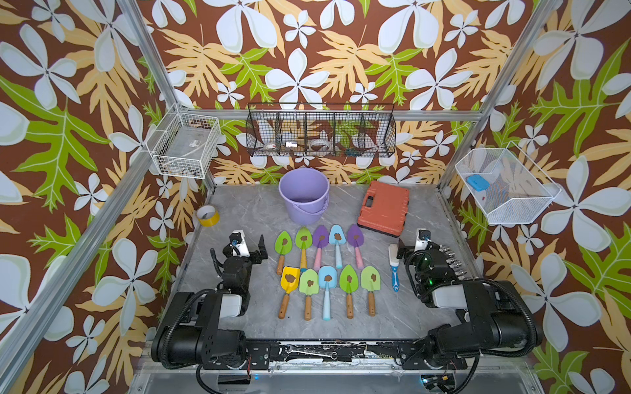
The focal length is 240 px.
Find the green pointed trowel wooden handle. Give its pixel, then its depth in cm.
(348, 280), 91.2 cm
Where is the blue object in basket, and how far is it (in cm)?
(478, 182), 87.4 cm
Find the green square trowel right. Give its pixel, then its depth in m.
(370, 279), 0.918 m
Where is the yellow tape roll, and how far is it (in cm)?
(207, 216), 110.8 cm
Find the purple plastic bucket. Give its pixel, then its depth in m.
(307, 201), 0.940 m
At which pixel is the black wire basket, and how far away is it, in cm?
(359, 130), 98.1 cm
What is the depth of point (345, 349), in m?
0.778
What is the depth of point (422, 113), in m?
0.947
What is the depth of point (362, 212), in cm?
105.6
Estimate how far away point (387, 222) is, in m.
1.023
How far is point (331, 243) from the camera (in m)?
1.016
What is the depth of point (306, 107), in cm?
93.3
